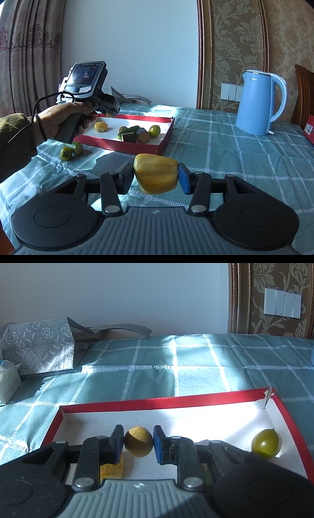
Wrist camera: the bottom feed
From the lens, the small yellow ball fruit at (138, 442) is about 4.9 inches away.
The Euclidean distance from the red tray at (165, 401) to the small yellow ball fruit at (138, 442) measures 5.0 inches.
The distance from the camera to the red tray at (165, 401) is 9.7 inches.
